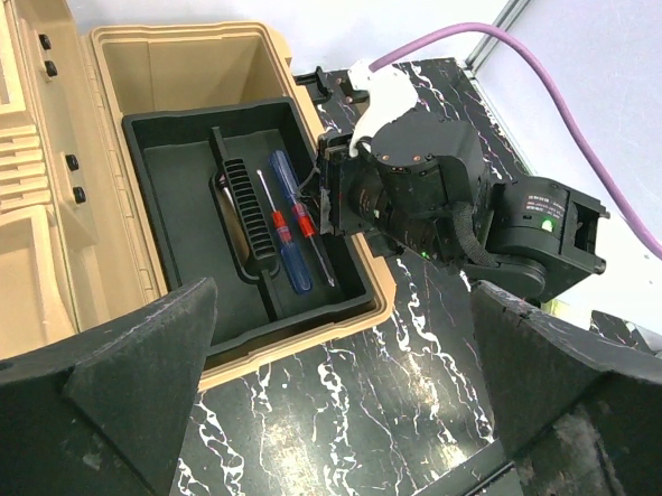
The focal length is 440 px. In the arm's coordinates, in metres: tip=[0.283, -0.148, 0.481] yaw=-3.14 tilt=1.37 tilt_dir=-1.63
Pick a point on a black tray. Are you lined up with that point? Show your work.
Black tray: at (171, 155)
Going straight down, the gripper lands at: (229, 414)
Error right in the picture ≈ -0.116 m
Error up in the picture ≈ 0.274 m
Picture right, in the arm's axes = (cos(yaw), sin(yaw)) = (cos(-3.14), sin(-3.14)) = (-1.000, -0.002)
Picture up, in the arm's axes = (-sin(yaw), cos(yaw)) = (0.002, -1.000)
Move = error right · picture right + error up · picture up = -0.116 · (-1.000, -0.002) + 0.274 · (0.002, -1.000) = (0.117, -0.274) m
New position = tip + move = (0.283, -0.148) + (0.117, -0.274) = (0.400, -0.422) m
Length of the move = √(0.117² + (-0.274)²) = 0.298 m
Lined up (within 0.02 m)? 0.298 ≥ 0.02, so no
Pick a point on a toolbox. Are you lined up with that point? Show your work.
Toolbox: at (110, 215)
Going straight down, the gripper lands at: (229, 414)
Error right in the picture ≈ -0.147 m
Error up in the picture ≈ 0.153 m
Picture right, in the arm's axes = (cos(yaw), sin(yaw)) = (cos(-3.14), sin(-3.14)) = (-1.000, -0.002)
Picture up, in the arm's axes = (-sin(yaw), cos(yaw)) = (0.002, -1.000)
Move = error right · picture right + error up · picture up = -0.147 · (-1.000, -0.002) + 0.153 · (0.002, -1.000) = (0.147, -0.153) m
New position = tip + move = (0.283, -0.148) + (0.147, -0.153) = (0.430, -0.301) m
Length of the move = √(0.147² + (-0.153)²) = 0.212 m
Lined up (within 0.02 m)? 0.212 ≥ 0.02, so no
